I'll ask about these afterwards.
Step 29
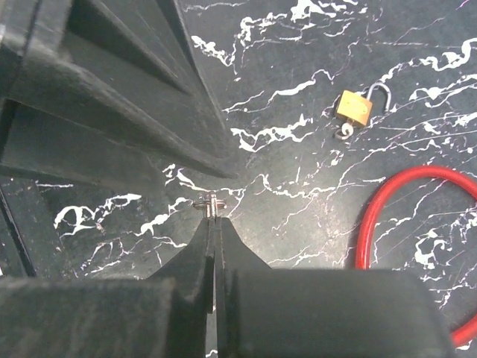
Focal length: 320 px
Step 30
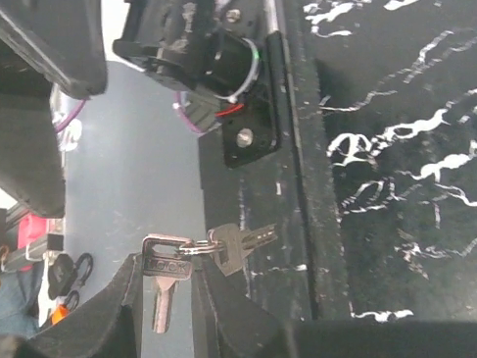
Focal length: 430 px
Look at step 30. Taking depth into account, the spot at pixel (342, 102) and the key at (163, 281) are 0.28 metres apart.
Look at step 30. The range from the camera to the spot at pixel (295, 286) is 0.37 metres.
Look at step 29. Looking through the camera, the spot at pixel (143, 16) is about 0.10 metres away.
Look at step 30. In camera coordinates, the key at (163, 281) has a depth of 0.14 metres.
